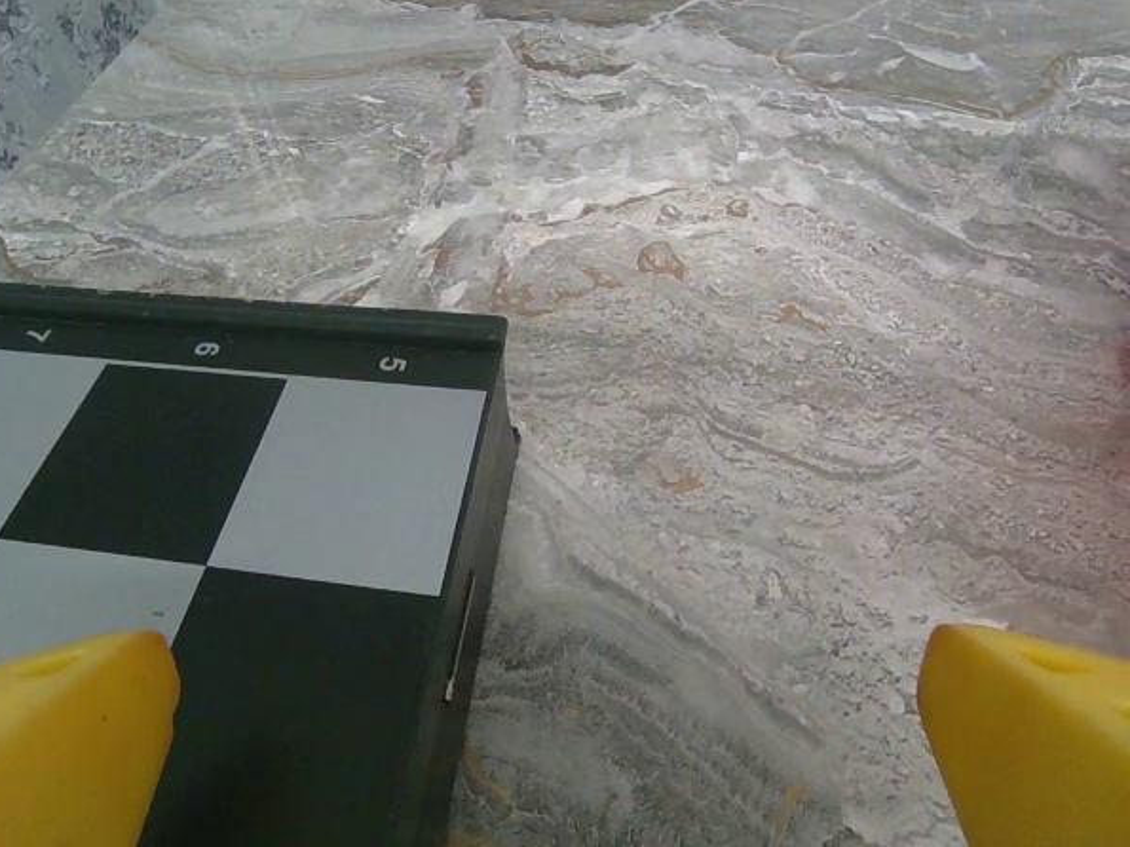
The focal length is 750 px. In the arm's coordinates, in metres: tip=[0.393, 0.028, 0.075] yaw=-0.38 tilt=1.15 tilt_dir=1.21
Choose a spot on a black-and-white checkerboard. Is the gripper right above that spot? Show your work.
Black-and-white checkerboard: at (259, 515)
Going straight down, the gripper lands at: (554, 782)
Gap right in the picture: about -0.049 m
Gap up in the picture: about 0.032 m
Picture right, in the arm's axes = (cos(yaw), sin(yaw)) = (cos(-0.38), sin(-0.38)) = (0.929, -0.371)
Picture up, in the arm's axes = (-sin(yaw), cos(yaw)) = (0.371, 0.929)
Move = gap right * picture right + gap up * picture up = -0.049 * (0.929, -0.371) + 0.032 * (0.371, 0.929) = (-0.034, 0.048) m
Target = tip + move = (0.393, 0.028) + (-0.034, 0.048) = (0.359, 0.076) m
Distance to move = sqrt((-0.034)^2 + 0.048^2) = 0.059 m
Lined up (within 0.02 m)? 0.059 >= 0.02, so no
